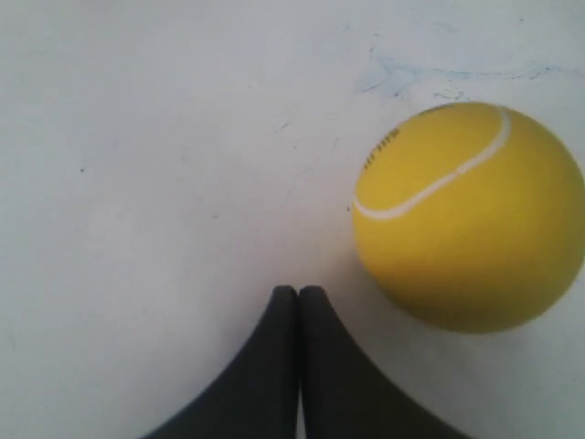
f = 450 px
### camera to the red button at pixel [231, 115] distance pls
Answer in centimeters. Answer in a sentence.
This image doesn't seem to have a red button in it.

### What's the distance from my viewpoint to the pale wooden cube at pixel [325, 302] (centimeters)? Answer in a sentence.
This photo doesn't show any pale wooden cube.

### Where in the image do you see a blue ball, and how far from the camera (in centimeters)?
No blue ball in view, so I can't say.

### Guess how far point [28, 190] is from the lens. Answer in centimeters. Answer in a sentence.
Point [28, 190] lies at roughly 13.0 cm from the camera.

### Where in the image can you see the ball?
[465, 214]

